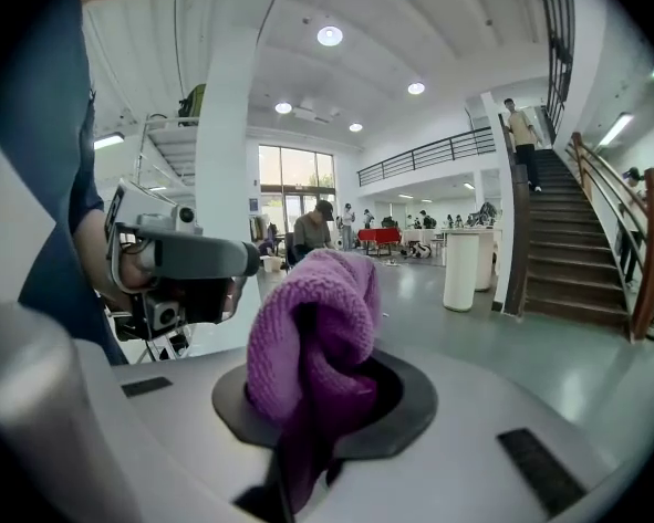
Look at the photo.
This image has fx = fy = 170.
Q: Is the surface at (434,239) less than 7.3 ft from the camera? True or false?
A: False
Q: how far away is the surface at (293,212) from the camera in this shot
Use feet. Roughly is fine.
A: Around 22 ft
Q: How distant is the surface at (357,152) from the surface at (293,212)? Use feet. Roughly is fine.
A: Around 15 ft
Q: Need the closer of the surface at (468,164) and the surface at (357,152) to the camera.
A: The surface at (468,164)
Q: In this picture, how far from the camera is the surface at (346,167)? Use feet. Roughly is fine.
A: Around 23 ft
Q: In terms of depth, which comes first from the camera: the surface at (417,309) or the surface at (319,191)?
A: The surface at (417,309)
Q: I need the actual distance from the surface at (434,239) to the surface at (319,191), not the on-screen one. Use feet. Roughly is fine.
A: Around 17 ft
